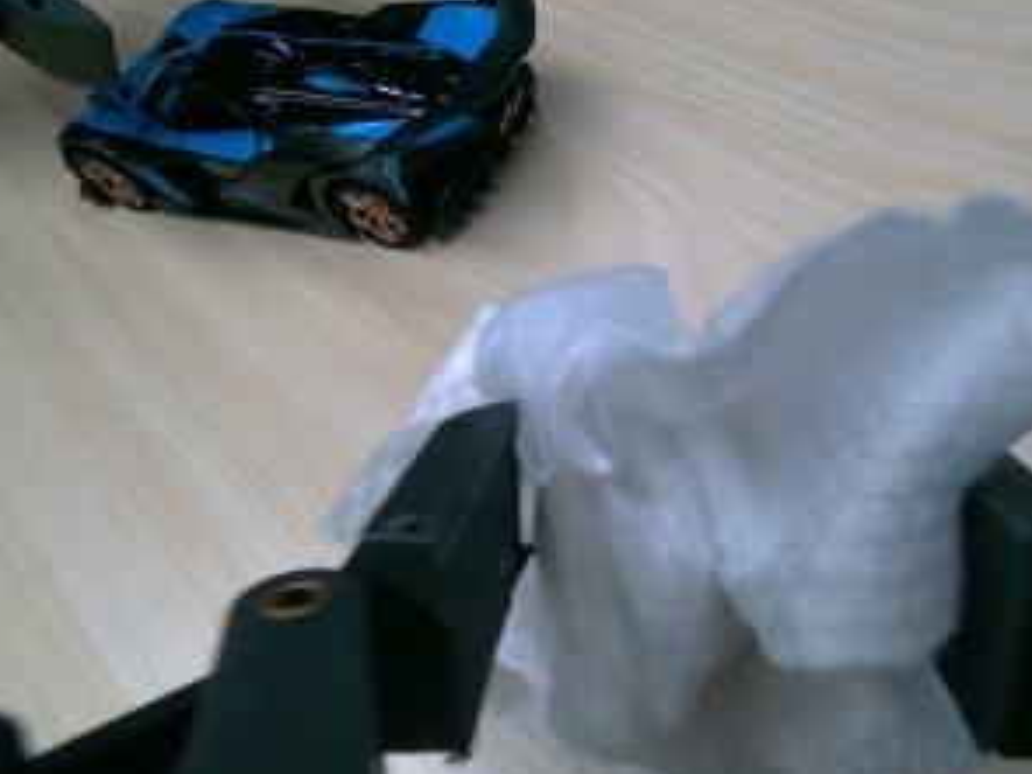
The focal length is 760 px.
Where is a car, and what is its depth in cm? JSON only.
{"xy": [306, 106], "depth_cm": 18.7}
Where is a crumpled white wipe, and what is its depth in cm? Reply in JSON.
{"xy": [827, 387], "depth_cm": 8.8}
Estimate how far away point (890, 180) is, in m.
0.17
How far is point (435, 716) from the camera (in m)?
0.07
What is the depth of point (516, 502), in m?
0.10
